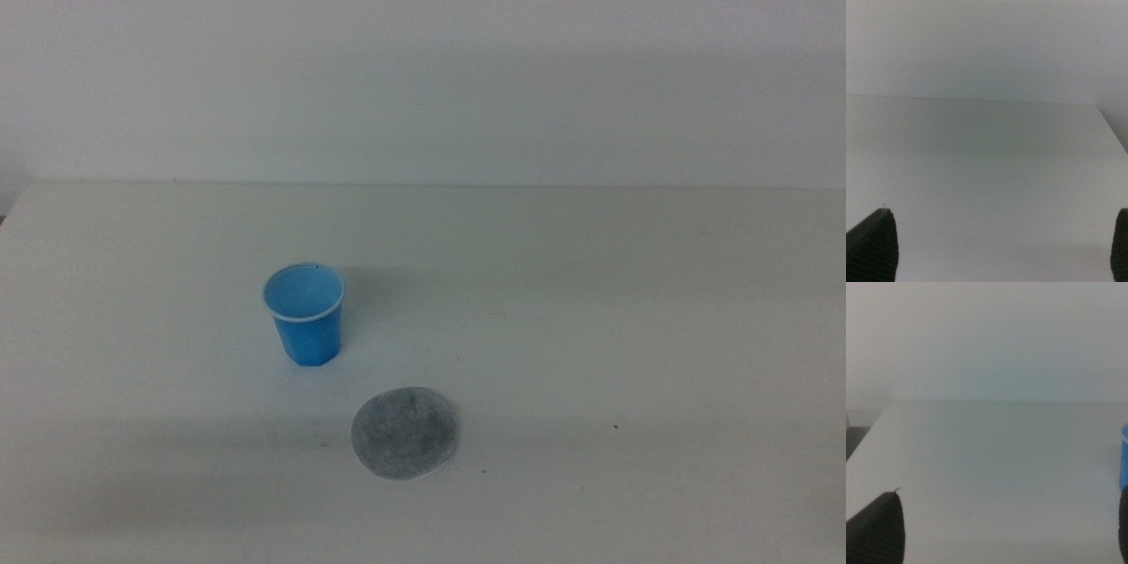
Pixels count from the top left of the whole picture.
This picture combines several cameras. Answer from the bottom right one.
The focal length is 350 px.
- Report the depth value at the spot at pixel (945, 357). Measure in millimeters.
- About 620 mm from the camera.
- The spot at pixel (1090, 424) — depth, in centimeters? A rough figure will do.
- The spot at pixel (1090, 424) sits about 56 cm away.
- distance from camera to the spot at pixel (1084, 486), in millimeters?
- About 412 mm.
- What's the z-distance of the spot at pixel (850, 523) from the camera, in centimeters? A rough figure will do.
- The spot at pixel (850, 523) sits about 9 cm away.
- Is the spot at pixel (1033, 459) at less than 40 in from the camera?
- yep
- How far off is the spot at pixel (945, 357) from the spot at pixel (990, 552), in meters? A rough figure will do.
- Around 0.38 m, point to point.
